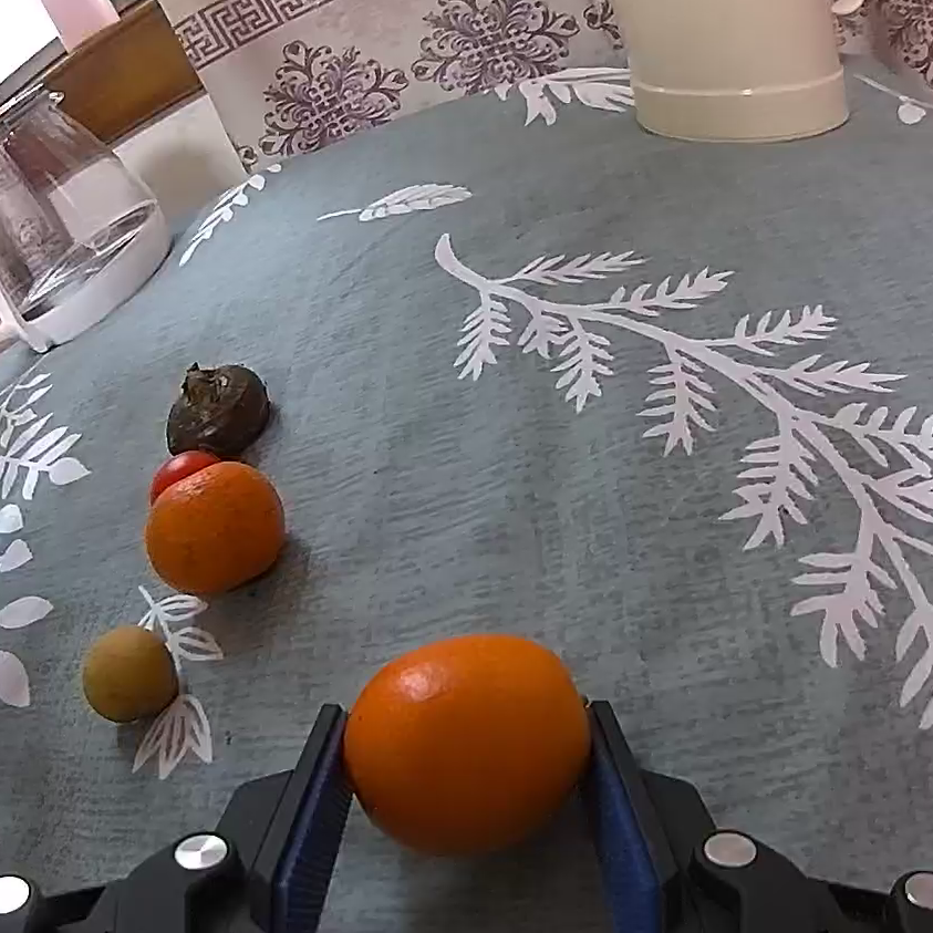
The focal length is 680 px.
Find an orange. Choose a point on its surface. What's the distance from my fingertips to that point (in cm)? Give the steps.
Where the fingertips would meet: pixel (471, 735), depth ≈ 12.9 cm
Orange: pixel (468, 734), depth ≈ 9.8 cm
Ahead = object depth - fingertip depth = 9.8 - 12.9 = -3.1 cm
Right of the fingertips ≈ -0.1 cm
Down from the fingertips ≈ -0.9 cm
Total distance = √(ahead² + right² + down²) = √((-3.1)² + (-0.1)² + (-0.9)²) = 3.2 cm
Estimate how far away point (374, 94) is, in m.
0.508
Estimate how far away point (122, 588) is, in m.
0.213
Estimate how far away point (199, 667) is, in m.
0.176
